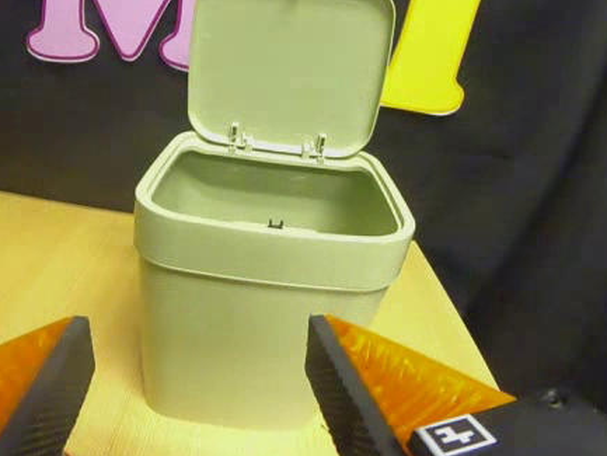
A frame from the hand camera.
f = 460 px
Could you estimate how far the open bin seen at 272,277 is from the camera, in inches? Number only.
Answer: 11.9
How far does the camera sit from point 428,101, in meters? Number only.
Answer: 0.633
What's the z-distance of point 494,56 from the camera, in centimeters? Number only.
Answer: 58.8
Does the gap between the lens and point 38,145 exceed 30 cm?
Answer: yes
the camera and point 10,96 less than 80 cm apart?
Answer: yes
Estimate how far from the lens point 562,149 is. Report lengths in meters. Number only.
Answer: 0.698
